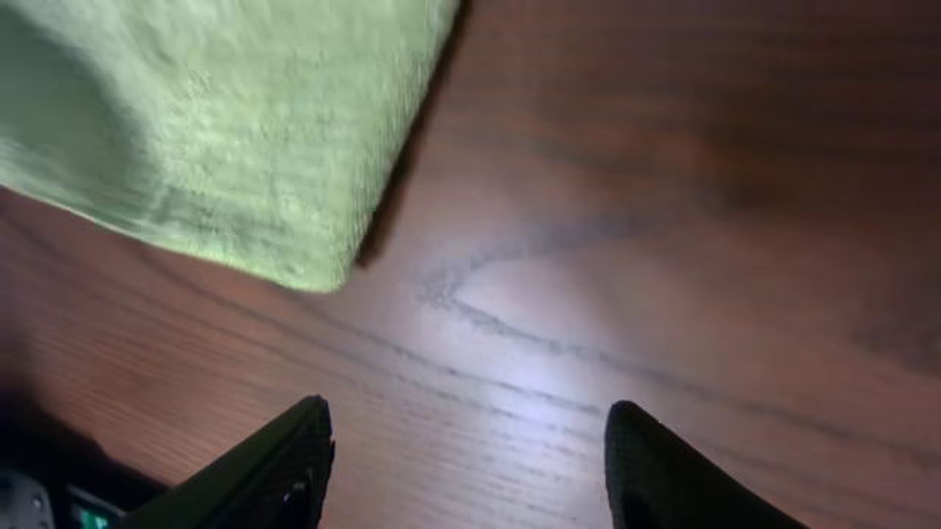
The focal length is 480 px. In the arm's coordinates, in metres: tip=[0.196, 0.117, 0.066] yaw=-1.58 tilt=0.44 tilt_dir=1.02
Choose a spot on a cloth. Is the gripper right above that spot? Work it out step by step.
Cloth: at (208, 116)
Spot straight below the gripper: (550, 320)
Offset right in the picture ≈ -0.144 m
Offset up in the picture ≈ 0.072 m
Picture right, in the arm's axes = (cos(yaw), sin(yaw)) = (cos(-1.58), sin(-1.58)) = (-0.009, -1.000)
Picture up, in the arm's axes = (-sin(yaw), cos(yaw)) = (1.000, -0.009)
Move = offset right × picture right + offset up × picture up = -0.144 × (-0.009, -1.000) + 0.072 × (1.000, -0.009) = (0.073, 0.143) m
New position = tip + move = (0.196, 0.117) + (0.073, 0.143) = (0.269, 0.260) m
Length of the move = √(0.073² + 0.143²) = 0.161 m
Lined up (within 0.02 m)? 0.161 ≥ 0.02, so no
